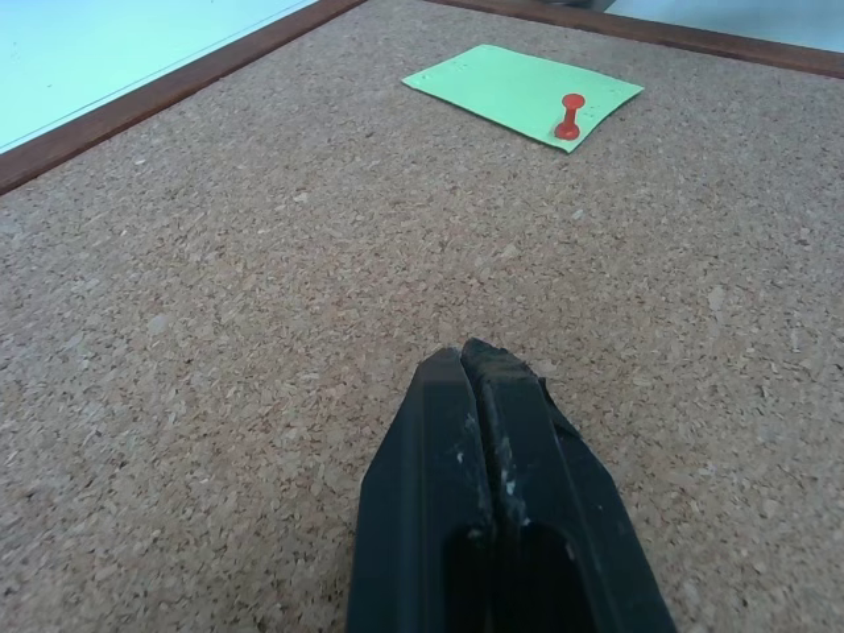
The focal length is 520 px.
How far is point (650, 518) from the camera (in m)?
0.087
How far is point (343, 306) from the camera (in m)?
0.119
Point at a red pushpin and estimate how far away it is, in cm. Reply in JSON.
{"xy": [567, 131], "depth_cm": 16.3}
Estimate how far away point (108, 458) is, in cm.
9.6
